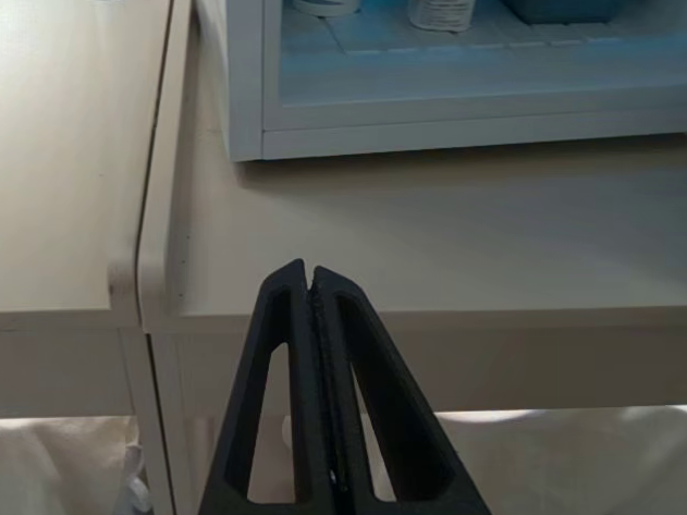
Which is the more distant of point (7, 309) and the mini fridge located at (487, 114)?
mini fridge located at (487, 114)

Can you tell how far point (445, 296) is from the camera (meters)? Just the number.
0.408

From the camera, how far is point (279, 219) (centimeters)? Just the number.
44.8

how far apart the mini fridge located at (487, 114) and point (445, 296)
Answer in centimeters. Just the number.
14.7

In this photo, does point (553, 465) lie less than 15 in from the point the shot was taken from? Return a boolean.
false

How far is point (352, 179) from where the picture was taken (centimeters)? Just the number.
48.8

